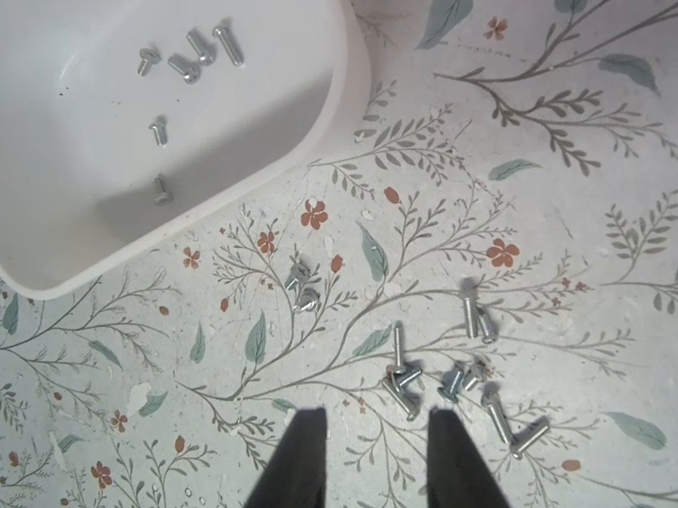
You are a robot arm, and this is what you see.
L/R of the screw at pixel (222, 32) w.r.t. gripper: left
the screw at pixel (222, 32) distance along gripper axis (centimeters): 20.4
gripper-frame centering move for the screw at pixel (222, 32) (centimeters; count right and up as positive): -9.2, 5.1
